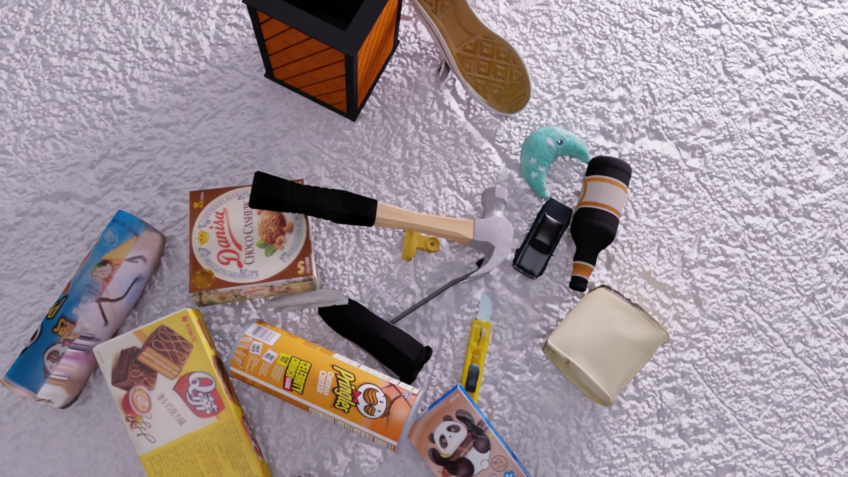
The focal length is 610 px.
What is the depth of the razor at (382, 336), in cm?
74.6
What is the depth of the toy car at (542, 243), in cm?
80.7
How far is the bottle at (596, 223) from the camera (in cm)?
80.5
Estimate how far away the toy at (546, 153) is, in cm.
83.8
